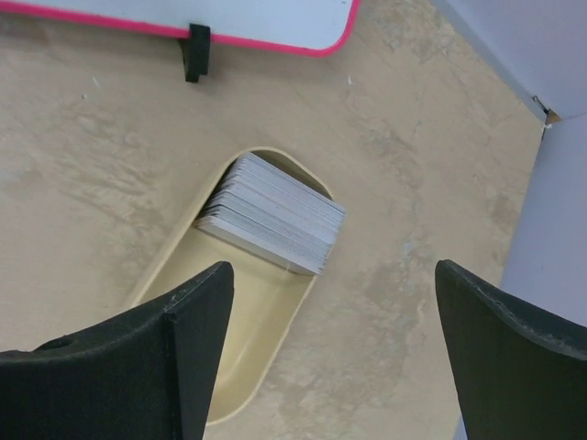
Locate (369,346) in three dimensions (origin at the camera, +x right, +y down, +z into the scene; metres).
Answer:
(0.072, 0.121, 0.370)

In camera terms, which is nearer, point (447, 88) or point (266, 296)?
point (266, 296)

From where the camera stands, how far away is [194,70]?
0.28m

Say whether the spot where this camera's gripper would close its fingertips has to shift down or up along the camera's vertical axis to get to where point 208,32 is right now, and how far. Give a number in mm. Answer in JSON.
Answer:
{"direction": "up", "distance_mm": 141}

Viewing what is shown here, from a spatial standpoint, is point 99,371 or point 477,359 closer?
point 99,371

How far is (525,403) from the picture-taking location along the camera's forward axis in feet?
0.24

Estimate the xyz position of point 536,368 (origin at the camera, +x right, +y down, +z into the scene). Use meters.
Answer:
(0.045, 0.028, 0.069)

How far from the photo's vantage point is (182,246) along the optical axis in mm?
295

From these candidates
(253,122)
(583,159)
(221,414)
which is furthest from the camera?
(583,159)

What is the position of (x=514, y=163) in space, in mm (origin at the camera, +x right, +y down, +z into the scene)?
(278, -71, 474)

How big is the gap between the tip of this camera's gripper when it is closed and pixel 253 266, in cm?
17.6

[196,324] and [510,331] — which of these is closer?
[510,331]

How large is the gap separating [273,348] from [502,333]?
221mm

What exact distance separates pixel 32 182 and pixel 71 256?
50 millimetres

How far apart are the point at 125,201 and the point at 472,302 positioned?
0.25 meters

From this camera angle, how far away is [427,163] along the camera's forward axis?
40.9cm

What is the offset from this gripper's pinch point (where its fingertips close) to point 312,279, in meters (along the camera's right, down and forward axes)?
(-0.001, 0.026, 0.148)

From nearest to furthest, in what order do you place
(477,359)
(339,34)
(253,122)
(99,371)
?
(99,371), (477,359), (339,34), (253,122)

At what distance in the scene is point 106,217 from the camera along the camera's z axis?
28.0 centimetres

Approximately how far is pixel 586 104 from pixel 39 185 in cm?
60.7

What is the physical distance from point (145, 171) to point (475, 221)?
0.35 m

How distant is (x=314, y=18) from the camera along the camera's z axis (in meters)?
0.29

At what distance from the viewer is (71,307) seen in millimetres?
270

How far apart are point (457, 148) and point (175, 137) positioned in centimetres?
29.8

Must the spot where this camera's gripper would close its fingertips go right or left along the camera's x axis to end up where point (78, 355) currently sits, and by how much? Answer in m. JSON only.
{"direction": "left", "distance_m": 0.049}

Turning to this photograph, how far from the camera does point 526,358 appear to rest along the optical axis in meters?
0.07

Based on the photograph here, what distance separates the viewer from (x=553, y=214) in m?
0.47
